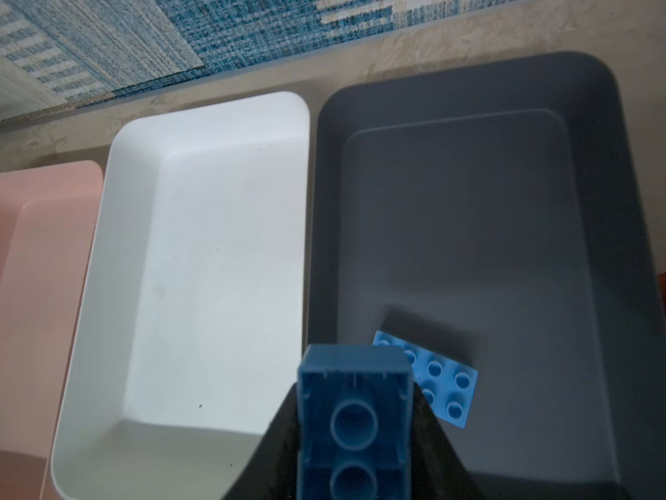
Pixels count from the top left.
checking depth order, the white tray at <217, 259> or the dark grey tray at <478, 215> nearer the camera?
the dark grey tray

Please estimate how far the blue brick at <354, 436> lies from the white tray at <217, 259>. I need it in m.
about 0.208 m

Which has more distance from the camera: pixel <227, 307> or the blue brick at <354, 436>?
pixel <227, 307>

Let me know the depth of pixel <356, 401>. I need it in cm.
about 7.6 cm

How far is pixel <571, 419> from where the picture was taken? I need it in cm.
about 15.8 cm

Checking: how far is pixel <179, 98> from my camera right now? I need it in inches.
about 12.3 in

